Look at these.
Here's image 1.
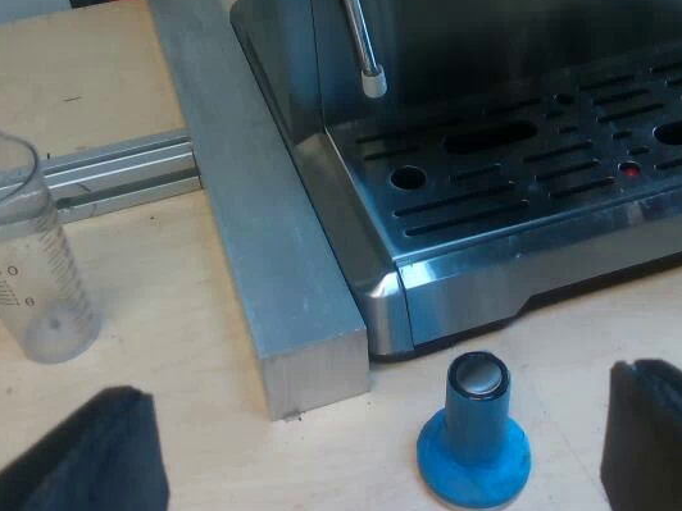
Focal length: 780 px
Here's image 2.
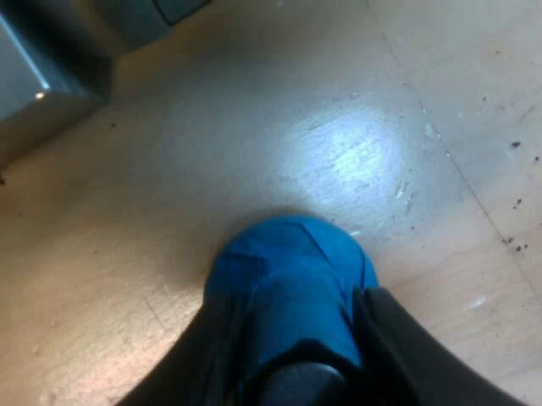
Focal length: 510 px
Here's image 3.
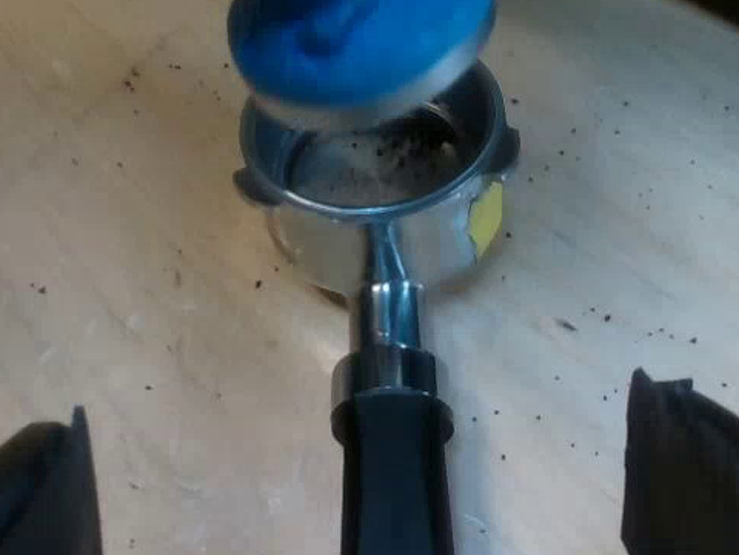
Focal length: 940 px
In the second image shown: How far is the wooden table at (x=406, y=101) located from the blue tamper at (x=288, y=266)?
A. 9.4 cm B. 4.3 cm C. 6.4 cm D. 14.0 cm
C
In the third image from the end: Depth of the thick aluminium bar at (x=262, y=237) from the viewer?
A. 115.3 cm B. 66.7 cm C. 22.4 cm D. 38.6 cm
D
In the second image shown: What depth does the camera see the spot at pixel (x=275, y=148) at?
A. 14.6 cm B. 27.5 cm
A
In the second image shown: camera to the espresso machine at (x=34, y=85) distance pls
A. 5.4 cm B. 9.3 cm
B
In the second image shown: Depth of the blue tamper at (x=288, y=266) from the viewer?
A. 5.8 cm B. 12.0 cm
B
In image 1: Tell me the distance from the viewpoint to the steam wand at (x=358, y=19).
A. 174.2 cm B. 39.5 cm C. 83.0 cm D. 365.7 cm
B
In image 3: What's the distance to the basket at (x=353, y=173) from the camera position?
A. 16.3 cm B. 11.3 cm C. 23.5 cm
C
